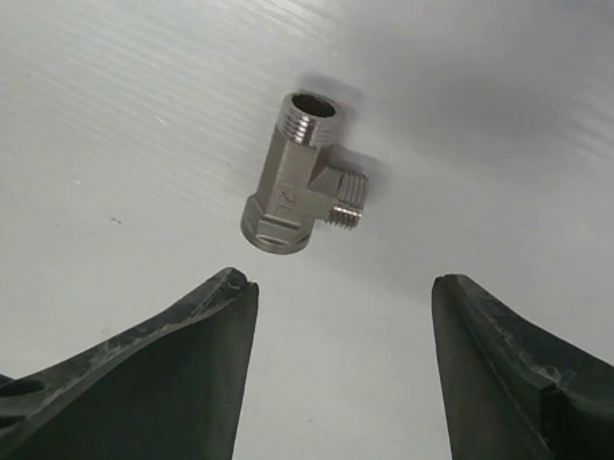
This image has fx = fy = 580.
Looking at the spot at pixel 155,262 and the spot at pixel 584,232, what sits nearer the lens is the spot at pixel 584,232.
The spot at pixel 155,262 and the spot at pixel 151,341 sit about 169 millimetres from each other.
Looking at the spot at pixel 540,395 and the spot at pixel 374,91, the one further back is the spot at pixel 374,91.
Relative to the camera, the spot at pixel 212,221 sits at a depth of 236 millimetres.
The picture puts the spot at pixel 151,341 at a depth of 93 millimetres.
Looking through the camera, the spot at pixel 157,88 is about 203 millimetres away.
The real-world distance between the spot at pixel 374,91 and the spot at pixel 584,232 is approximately 94 millimetres.
